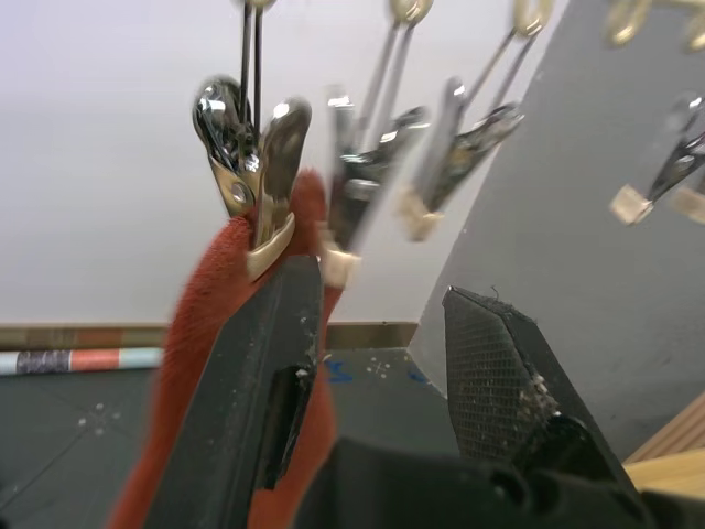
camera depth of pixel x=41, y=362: 90 centimetres
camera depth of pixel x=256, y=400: 6 centimetres
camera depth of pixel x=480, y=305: 9 centimetres
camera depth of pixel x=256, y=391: 6 centimetres
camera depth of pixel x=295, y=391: 7 centimetres
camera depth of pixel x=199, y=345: 10 centimetres
